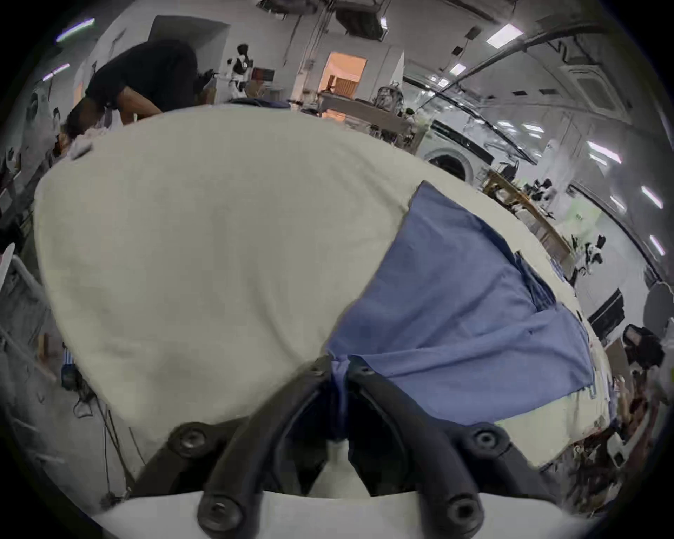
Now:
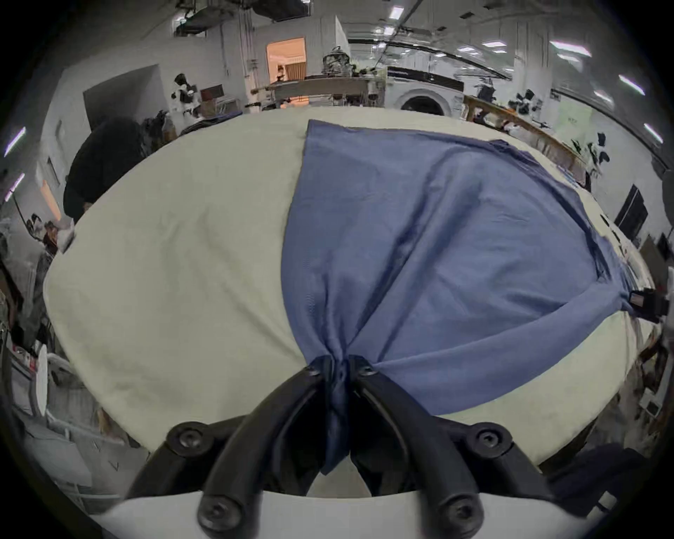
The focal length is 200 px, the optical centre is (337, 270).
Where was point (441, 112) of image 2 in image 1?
[463, 176]
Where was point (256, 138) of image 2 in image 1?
[308, 142]
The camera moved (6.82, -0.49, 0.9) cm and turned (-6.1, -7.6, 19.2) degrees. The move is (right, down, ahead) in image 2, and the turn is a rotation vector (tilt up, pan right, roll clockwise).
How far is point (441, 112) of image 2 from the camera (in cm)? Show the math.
In image 1: (463, 176)
Lens distortion: too large to triangulate
Depth by eye ~ 105.7 cm
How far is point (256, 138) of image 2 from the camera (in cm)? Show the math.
In image 1: (308, 142)
Lens distortion: too large to triangulate
Depth by eye ~ 35.6 cm
